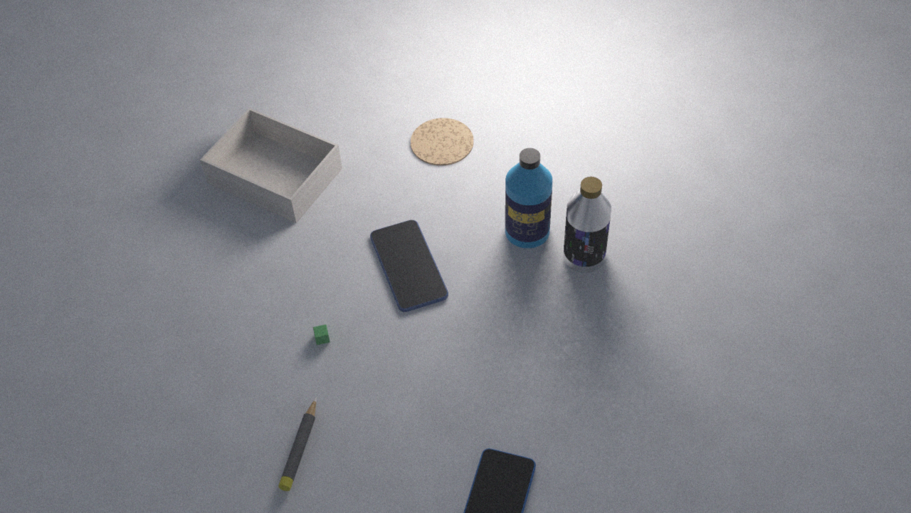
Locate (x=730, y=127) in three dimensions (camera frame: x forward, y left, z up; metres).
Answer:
(1.817, -0.449, 0.211)

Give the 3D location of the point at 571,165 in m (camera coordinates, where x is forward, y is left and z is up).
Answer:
(1.776, -0.185, 0.145)

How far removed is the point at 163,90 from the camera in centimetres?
191.1

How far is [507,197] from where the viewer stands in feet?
5.303

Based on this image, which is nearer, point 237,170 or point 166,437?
point 166,437

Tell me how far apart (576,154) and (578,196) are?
25.1cm

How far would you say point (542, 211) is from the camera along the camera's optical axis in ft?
5.310

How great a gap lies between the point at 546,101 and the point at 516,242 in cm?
31.3

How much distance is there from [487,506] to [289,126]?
2.310 feet

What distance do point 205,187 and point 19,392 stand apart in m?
0.428

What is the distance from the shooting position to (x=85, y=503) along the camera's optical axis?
56.81 inches

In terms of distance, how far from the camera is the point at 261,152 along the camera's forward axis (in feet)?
5.938

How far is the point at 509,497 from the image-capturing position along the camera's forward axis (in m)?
1.421

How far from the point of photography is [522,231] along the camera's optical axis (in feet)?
5.404

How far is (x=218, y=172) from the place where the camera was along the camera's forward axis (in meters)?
1.732

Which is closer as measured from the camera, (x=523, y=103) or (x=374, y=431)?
(x=374, y=431)
